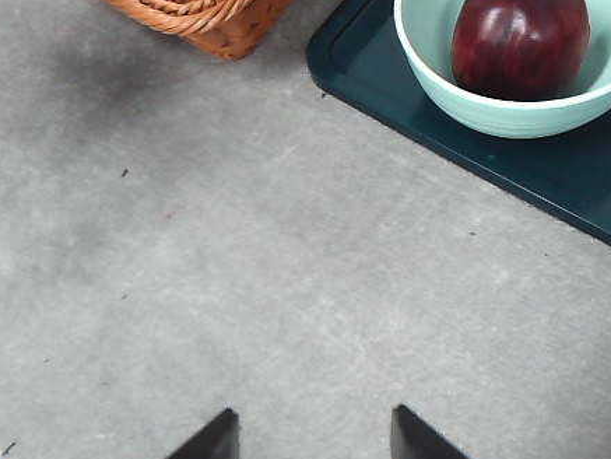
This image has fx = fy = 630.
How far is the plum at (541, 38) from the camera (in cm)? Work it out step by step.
Physical span ~ 5.9 cm
Endpoints: (458, 18), (587, 50)
Span in pixels = sqrt((587 - 458)**2 + (50 - 18)**2) = 133 px
Depth = focal length * physical span / span in pixels = 630 * 5.9 / 133 = 27.9 cm
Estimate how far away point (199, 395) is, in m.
0.300
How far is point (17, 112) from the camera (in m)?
0.398
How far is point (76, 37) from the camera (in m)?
0.413
